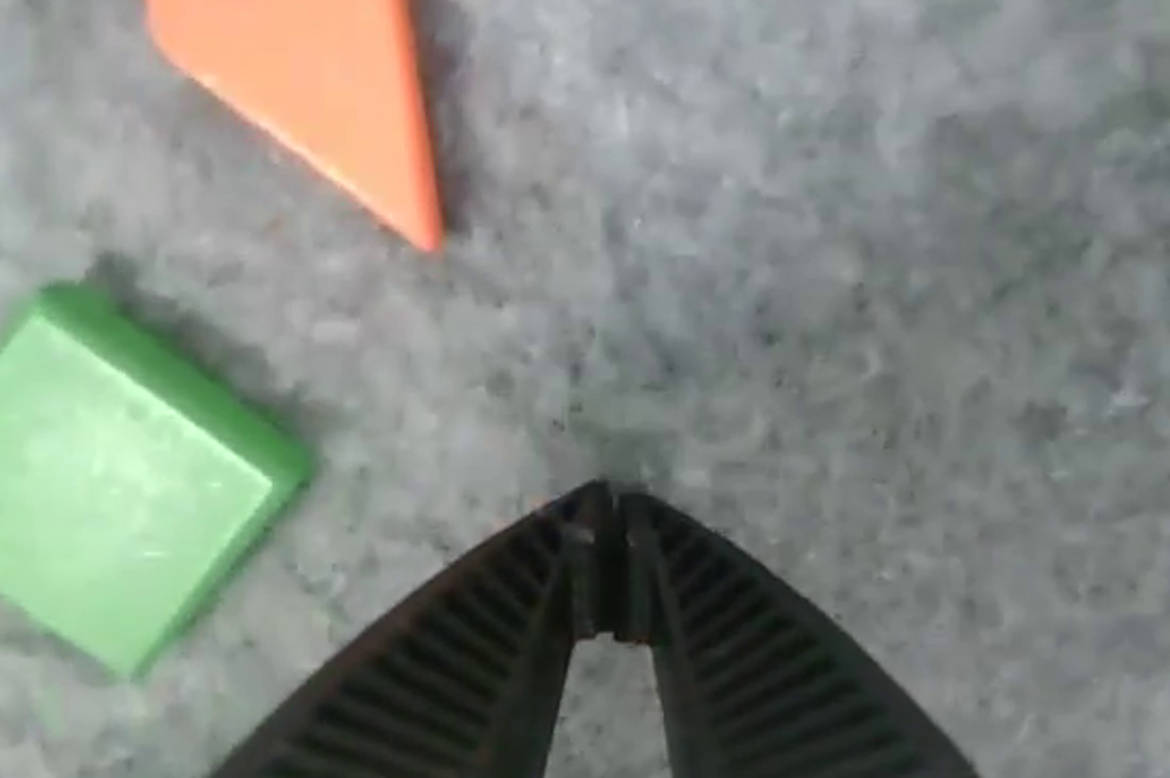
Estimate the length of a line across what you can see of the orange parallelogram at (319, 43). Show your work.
Actual size ≈ 2.5 cm
Endpoints: (174, 65), (414, 29)
Apparent size = sqrt((414 - 174)^2 + (65 - 29)^2) = 243 px
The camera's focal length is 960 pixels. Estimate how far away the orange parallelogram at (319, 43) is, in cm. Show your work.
Depth = focal length * actual size / apparent size = 960 * 2.5 / 243 = 9.9 cm
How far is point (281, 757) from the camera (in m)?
0.080
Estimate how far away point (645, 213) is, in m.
0.116
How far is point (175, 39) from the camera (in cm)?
10.2
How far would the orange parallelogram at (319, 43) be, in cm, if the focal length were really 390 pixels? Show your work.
Depth = focal length * actual size / apparent size = 390 * 2.5 / 243 = 4.0 cm
